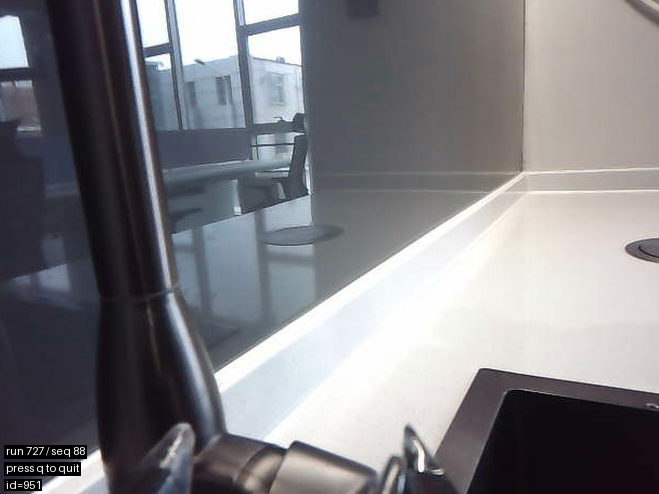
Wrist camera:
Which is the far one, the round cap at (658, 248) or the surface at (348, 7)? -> the round cap at (658, 248)
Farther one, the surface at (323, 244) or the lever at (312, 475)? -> the surface at (323, 244)
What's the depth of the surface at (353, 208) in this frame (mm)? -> 475 mm
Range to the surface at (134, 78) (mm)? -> 146 mm
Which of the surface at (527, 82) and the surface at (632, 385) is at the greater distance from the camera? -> the surface at (527, 82)
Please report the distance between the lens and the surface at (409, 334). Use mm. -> 458 mm
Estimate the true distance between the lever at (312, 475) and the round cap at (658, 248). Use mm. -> 695 mm
